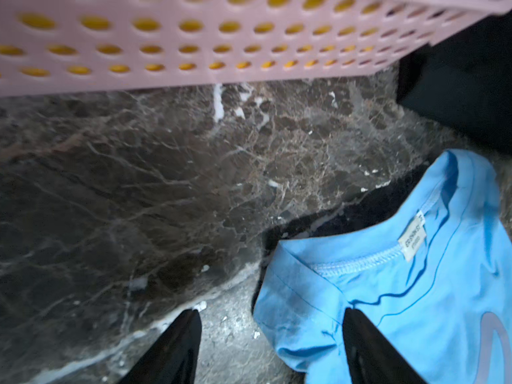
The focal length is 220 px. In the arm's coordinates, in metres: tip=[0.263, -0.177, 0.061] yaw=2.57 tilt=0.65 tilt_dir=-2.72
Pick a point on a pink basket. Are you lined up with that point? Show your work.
Pink basket: pixel (32, 46)
Where the gripper would land, going straight down: (241, 283)
Gap right in the image ≈ -0.085 m
Gap up in the image ≈ 0.097 m
Image right, in the arm's axes = (cos(yaw), sin(yaw)) = (cos(2.57), sin(2.57)) = (-0.841, 0.541)
Image up, in the arm's axes = (-sin(yaw), cos(yaw)) = (-0.541, -0.841)
Move = gap right · image right + gap up · image up = -0.085 · (-0.841, 0.541) + 0.097 · (-0.541, -0.841) = (0.019, -0.128) m
New position = tip + move = (0.263, -0.177) + (0.019, -0.128) = (0.282, -0.305) m
Length of the move = √(0.019² + (-0.128)²) = 0.129 m
Lined up (within 0.02 m)? 0.129 ≥ 0.02, so no
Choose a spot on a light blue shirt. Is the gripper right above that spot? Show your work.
Light blue shirt: pixel (443, 302)
Where the gripper would land, going straight down: (241, 283)
Gap right in the image ≈ 0.167 m
Gap up in the image ≈ -0.030 m
Image right, in the arm's axes = (cos(yaw), sin(yaw)) = (cos(2.57), sin(2.57)) = (-0.841, 0.541)
Image up, in the arm's axes = (-sin(yaw), cos(yaw)) = (-0.541, -0.841)
Move = gap right · image right + gap up · image up = 0.167 · (-0.841, 0.541) + (-0.030) · (-0.541, -0.841) = (-0.124, 0.116) m
New position = tip + move = (0.263, -0.177) + (-0.124, 0.116) = (0.139, -0.061) m
Length of the move = √((-0.124)² + 0.116²) = 0.170 m
Lined up (within 0.02 m)? 0.170 ≥ 0.02, so no
